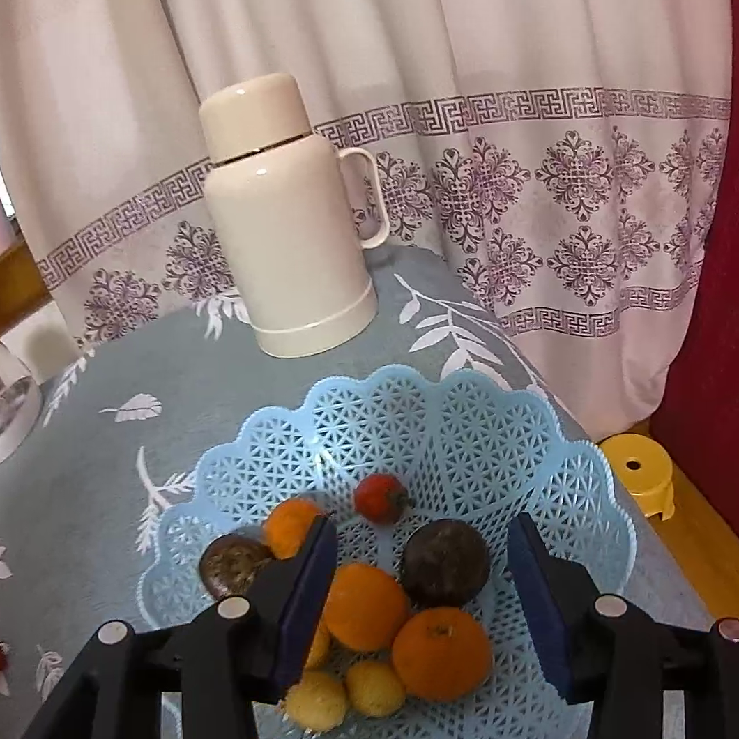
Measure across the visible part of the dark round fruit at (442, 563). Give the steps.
Physical size ≈ 4.0 cm
Endpoints: (400, 566), (490, 560)
Size in the image = √((490 − 400)² + (566 − 560)²) = 90 px
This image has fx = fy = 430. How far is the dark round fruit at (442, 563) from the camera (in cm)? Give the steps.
Depth = focal length × physical size / size in the image = 430 × 4.0 / 90 = 19.1 cm
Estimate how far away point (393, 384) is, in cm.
23.8
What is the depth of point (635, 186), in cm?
62.5
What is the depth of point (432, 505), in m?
0.231
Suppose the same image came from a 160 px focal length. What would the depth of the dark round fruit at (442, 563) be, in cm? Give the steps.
Depth = focal length × physical size / size in the image = 160 × 4.0 / 90 = 7.1 cm
